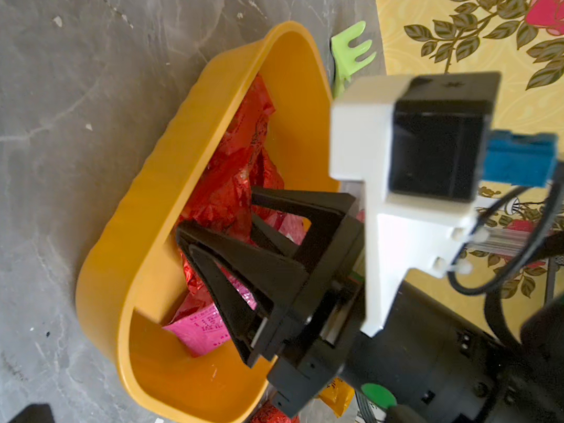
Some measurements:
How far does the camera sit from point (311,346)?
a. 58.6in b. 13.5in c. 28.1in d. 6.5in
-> d
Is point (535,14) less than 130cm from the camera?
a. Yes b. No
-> a
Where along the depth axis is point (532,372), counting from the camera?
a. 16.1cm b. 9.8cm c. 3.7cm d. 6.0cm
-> a
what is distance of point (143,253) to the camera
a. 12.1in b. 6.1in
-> b
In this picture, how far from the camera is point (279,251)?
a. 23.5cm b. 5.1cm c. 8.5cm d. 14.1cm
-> a
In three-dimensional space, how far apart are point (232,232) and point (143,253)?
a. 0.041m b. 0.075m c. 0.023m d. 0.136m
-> b
